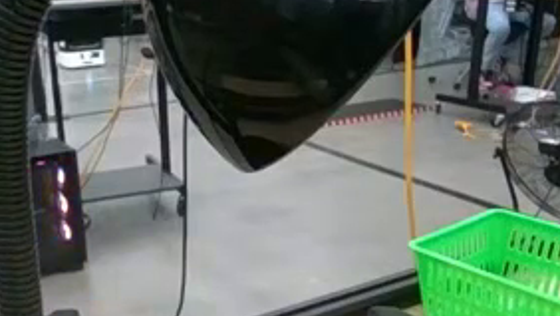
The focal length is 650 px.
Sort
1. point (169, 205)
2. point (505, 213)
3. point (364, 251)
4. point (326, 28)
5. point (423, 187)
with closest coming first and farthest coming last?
point (326, 28)
point (505, 213)
point (364, 251)
point (169, 205)
point (423, 187)

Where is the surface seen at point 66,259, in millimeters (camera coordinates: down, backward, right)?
(390, -2385, -824)

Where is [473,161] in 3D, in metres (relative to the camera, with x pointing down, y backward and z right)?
(0.032, -3.750, 1.026)

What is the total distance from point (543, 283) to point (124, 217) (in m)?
2.580

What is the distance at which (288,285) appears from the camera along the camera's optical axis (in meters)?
2.301

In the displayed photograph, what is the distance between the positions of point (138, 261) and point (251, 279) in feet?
1.541

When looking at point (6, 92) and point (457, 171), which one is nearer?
point (6, 92)

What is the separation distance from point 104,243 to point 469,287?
2.373 meters

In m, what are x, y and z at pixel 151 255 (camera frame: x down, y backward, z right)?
(0.389, -2.526, -0.512)

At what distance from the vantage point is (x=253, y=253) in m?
2.561

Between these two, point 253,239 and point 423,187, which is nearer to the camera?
point 253,239

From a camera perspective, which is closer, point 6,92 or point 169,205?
point 6,92

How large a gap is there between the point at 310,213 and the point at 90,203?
1.053 meters

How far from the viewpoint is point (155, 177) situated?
3.074 m

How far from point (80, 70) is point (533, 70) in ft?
9.333

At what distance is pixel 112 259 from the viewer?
2.475m

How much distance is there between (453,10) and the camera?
17.765ft

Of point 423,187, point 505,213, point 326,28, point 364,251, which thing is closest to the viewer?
point 326,28

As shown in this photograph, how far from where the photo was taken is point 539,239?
19.86 inches

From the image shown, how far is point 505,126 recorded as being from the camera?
9.319ft

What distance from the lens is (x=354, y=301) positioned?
457 millimetres

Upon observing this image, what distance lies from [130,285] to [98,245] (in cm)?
40.6

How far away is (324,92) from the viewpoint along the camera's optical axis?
7.36 inches
